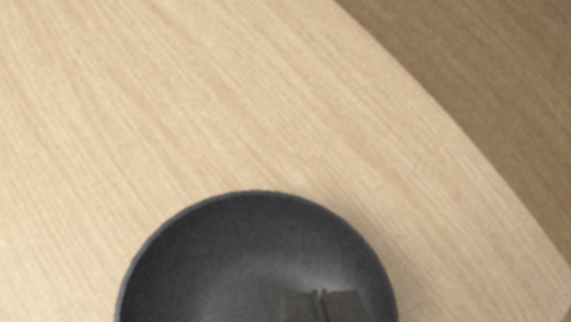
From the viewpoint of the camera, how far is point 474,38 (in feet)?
5.767

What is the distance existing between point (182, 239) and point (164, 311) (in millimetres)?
46

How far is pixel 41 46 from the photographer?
302 millimetres

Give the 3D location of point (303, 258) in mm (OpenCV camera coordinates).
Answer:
(12, 63, 263)

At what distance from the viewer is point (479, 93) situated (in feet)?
5.317

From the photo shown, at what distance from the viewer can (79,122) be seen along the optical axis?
0.282 m

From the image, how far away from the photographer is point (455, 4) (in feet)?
6.020

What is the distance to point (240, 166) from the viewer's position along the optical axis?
292 mm

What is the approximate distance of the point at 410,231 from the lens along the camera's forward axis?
11.61 inches

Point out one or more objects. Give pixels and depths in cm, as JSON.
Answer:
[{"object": "bowl", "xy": [232, 288], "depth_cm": 25.3}]

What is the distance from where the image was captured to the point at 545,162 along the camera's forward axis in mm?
1549

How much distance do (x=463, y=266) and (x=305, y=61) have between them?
20.6 cm

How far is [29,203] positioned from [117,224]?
0.068m

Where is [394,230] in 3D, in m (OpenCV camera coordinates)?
(0.079, 0.050, 0.293)
